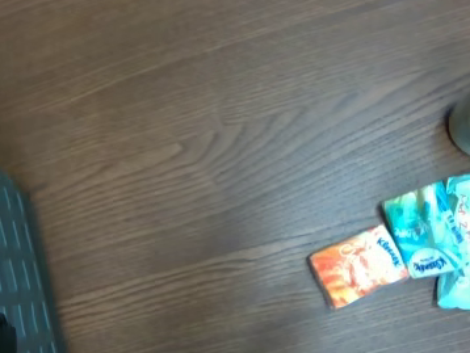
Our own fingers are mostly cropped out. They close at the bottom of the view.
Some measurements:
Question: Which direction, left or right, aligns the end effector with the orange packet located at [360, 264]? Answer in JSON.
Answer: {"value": "right"}

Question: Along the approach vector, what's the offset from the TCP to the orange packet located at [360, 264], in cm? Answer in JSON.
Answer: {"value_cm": 23.5}

